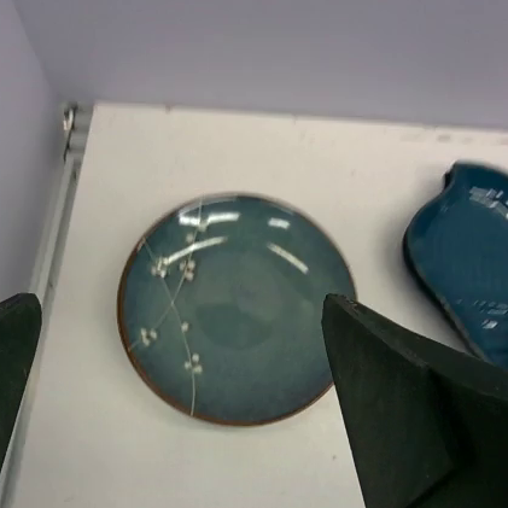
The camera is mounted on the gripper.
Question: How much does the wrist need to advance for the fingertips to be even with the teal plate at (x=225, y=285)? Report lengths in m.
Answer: 0.179m ahead.

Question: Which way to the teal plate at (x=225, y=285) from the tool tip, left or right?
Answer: Right, as far as I can tell.

